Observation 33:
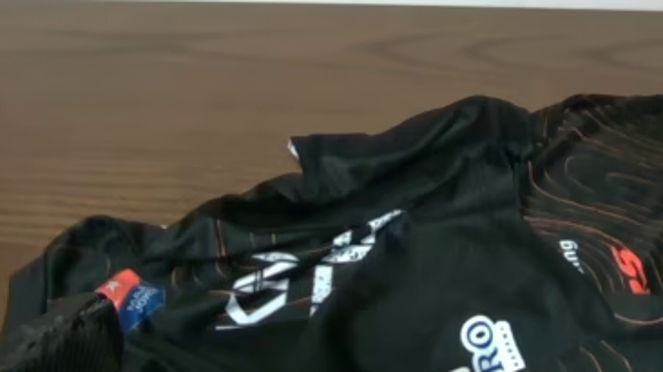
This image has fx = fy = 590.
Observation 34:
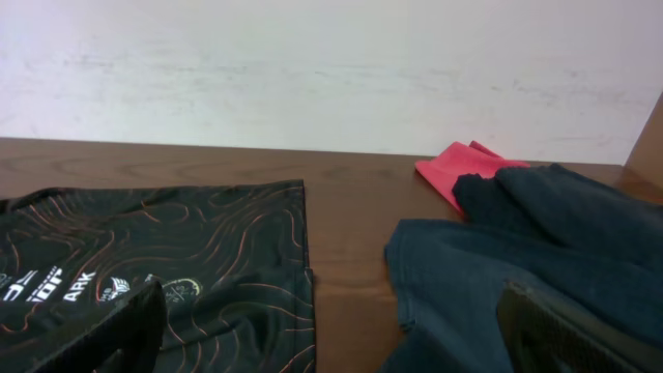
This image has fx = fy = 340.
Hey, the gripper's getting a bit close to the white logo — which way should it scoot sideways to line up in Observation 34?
left
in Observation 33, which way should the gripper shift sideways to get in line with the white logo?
right
